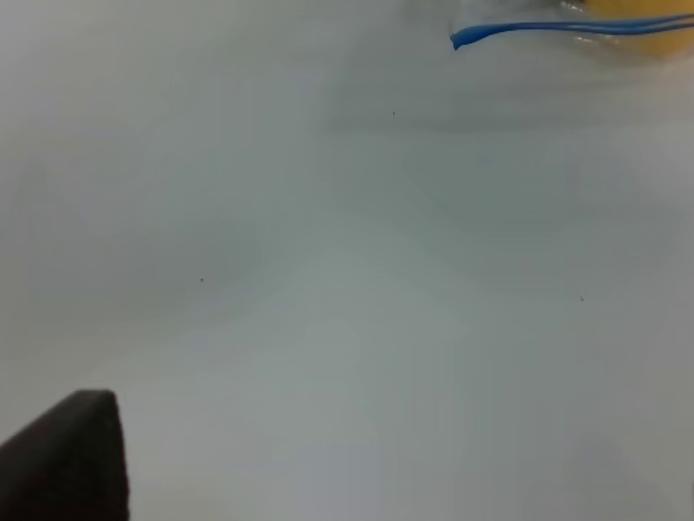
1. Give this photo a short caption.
Mostly bare pale tabletop
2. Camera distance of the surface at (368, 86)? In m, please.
It's about 0.503 m away.
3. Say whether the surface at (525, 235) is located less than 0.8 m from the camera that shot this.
yes
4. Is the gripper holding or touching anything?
Nothing can be seen held or touched by the gripper.
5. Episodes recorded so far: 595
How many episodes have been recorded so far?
595 episodes
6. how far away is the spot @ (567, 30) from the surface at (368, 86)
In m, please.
Roughly 0.122 m in a straight line.
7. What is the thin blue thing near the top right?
A blue twist tie or similar strip
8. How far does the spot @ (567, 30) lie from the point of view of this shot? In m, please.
Estimated at 0.494 m.
